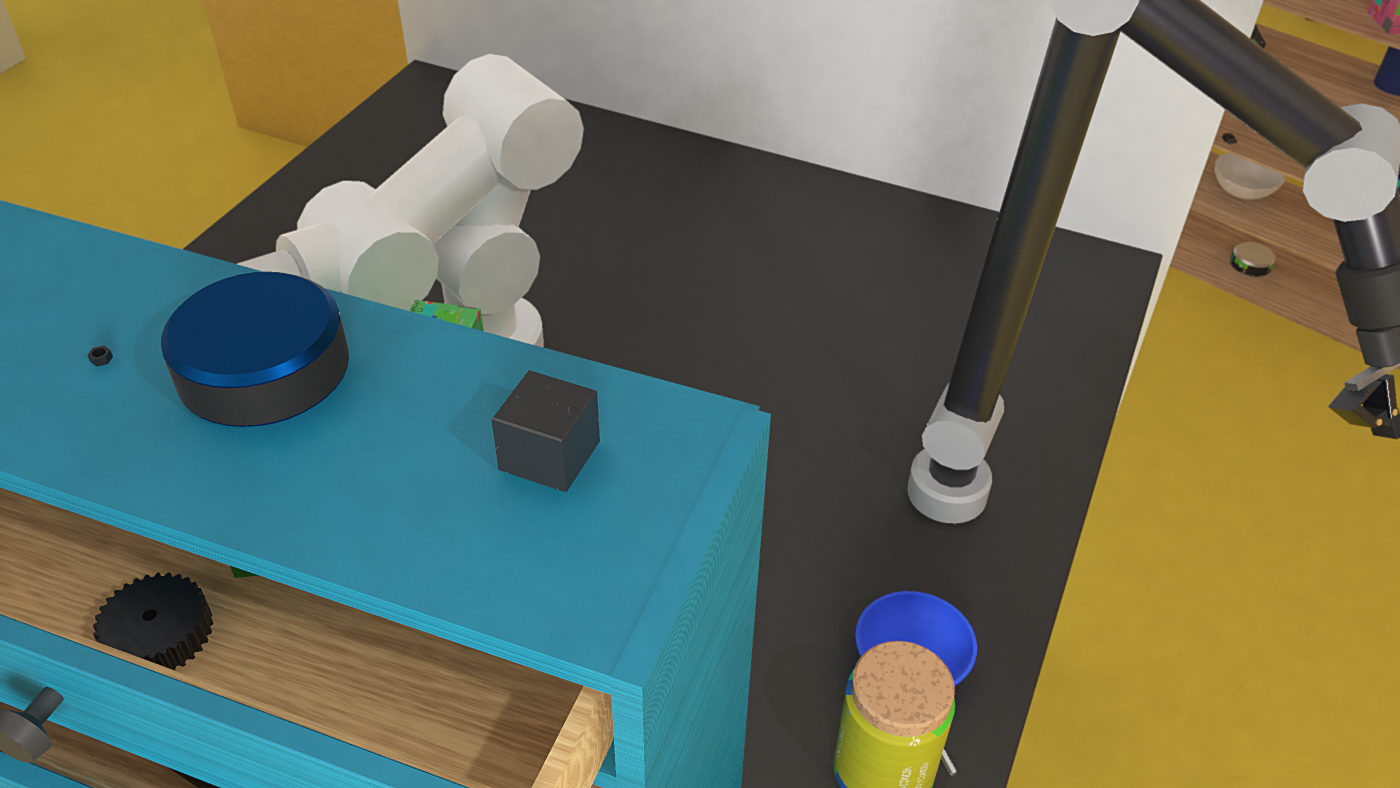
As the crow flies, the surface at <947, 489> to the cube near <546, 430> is 627 mm.
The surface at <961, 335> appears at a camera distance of 1316 mm.
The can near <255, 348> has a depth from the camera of 600 mm.
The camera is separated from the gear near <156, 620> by 606 mm.
